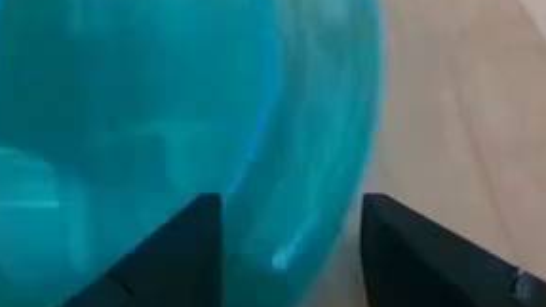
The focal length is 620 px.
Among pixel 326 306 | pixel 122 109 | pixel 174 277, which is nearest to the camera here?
pixel 174 277

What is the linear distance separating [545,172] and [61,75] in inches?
4.04

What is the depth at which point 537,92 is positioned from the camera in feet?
0.44

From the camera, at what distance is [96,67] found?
135mm

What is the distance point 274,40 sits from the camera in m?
0.14

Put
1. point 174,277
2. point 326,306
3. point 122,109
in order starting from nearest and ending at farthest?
point 174,277
point 326,306
point 122,109

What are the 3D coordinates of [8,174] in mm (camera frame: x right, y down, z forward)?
(-54, 4, 121)

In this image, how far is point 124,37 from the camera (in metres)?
0.14

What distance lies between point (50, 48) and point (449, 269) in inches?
4.02

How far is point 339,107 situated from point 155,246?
6.2cm

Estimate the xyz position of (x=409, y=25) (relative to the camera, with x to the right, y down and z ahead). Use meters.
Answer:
(0.031, -0.029, 0.142)

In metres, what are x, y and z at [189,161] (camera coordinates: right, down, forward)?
(-0.017, 0.001, 0.124)

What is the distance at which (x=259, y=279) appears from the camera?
11.1cm

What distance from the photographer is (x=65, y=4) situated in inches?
5.69

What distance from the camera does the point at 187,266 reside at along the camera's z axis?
3.00 inches

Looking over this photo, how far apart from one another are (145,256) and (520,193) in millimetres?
76

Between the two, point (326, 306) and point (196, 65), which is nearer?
point (326, 306)

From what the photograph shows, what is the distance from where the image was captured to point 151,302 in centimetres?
6.6

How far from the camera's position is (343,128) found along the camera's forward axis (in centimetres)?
12.9

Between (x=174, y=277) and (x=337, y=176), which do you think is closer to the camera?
(x=174, y=277)

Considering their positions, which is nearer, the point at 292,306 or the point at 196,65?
the point at 292,306

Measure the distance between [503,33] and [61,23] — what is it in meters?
0.10
